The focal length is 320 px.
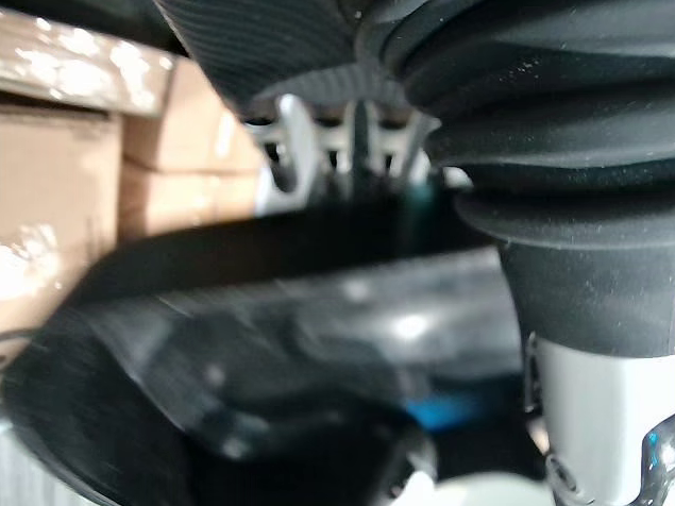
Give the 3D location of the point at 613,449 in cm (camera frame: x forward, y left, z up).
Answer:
(9.2, -8.4, -5.9)

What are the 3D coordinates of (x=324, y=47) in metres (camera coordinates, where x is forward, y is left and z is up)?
(0.076, 0.003, 0.048)

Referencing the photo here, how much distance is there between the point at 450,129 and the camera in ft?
0.219

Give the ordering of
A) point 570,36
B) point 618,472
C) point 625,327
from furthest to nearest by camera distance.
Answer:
point 618,472 → point 625,327 → point 570,36

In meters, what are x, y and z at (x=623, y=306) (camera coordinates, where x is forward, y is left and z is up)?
(0.067, -0.062, -0.012)

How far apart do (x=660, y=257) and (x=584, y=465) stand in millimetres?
82

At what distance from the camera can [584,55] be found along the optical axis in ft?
0.154

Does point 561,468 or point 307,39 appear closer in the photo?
point 307,39

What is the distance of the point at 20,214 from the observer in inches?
10.18

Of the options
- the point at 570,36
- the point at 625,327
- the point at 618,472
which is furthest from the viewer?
the point at 618,472

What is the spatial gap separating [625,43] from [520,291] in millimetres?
51

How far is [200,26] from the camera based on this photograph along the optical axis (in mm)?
80

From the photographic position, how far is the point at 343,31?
0.071 meters

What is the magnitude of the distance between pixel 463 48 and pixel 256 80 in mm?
54

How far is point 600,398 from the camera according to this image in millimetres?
84

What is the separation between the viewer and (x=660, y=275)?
6.3cm

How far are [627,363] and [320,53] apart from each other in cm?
10.4

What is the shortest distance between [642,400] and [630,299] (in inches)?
1.58

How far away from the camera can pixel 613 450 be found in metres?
0.092

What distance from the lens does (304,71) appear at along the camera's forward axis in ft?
0.275

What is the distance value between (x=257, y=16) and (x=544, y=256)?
0.083 m

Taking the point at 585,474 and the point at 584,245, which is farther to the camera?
the point at 585,474

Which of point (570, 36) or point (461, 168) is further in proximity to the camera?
point (461, 168)
